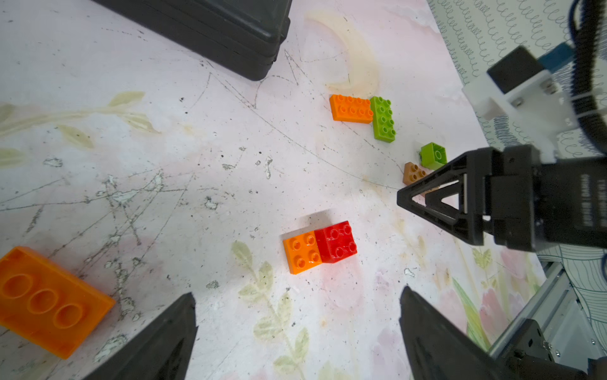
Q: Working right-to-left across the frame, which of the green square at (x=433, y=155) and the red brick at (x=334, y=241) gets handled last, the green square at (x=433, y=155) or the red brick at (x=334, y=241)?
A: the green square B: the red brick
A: B
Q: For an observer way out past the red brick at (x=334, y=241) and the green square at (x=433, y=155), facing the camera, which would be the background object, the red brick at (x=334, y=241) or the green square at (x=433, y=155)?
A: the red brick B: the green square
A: A
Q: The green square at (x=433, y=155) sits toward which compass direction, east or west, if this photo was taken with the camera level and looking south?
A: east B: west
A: B
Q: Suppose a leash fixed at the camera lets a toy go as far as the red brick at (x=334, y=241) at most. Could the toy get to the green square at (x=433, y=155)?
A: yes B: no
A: B
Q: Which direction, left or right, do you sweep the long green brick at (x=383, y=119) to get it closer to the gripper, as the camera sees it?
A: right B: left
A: B
